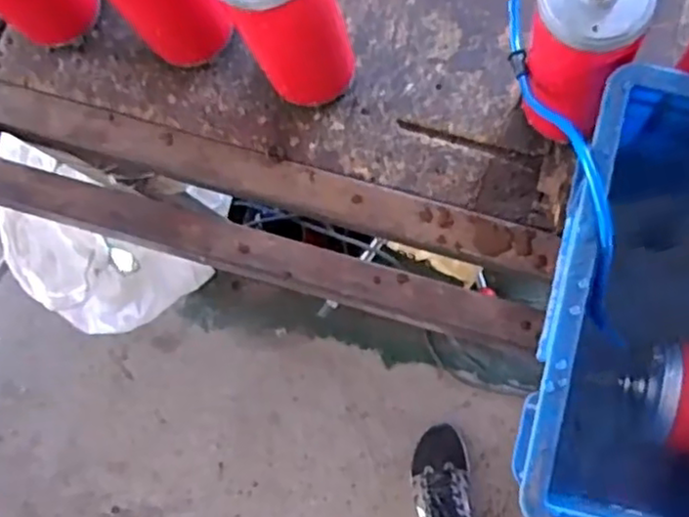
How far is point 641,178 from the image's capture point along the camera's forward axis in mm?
486

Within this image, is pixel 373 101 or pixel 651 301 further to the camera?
pixel 373 101

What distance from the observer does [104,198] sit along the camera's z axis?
609mm

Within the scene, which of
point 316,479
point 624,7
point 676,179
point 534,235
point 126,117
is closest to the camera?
point 624,7

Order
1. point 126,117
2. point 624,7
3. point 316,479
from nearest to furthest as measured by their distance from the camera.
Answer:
point 624,7 → point 126,117 → point 316,479

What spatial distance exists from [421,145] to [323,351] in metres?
0.807

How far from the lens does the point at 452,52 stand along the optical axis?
1.965 feet

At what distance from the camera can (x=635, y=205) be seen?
1.619ft

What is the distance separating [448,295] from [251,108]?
23.8 cm

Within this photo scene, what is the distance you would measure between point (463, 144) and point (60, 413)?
1.121 metres

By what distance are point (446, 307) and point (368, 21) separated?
0.270m

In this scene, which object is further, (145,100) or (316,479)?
(316,479)

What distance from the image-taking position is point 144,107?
2.074 feet

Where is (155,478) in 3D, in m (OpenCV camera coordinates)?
(-0.339, 0.407, 1.323)

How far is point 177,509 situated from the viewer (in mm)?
1331

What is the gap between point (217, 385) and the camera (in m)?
1.370

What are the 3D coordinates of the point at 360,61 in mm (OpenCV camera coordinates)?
(17, -178, 613)

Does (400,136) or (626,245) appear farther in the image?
(400,136)

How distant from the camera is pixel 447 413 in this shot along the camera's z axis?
50.59 inches

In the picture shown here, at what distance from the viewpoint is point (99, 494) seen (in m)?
1.364

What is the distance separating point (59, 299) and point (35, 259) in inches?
3.99

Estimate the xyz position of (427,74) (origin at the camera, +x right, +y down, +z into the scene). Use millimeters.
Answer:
(76, -164, 598)

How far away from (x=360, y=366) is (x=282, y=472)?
24.3 centimetres
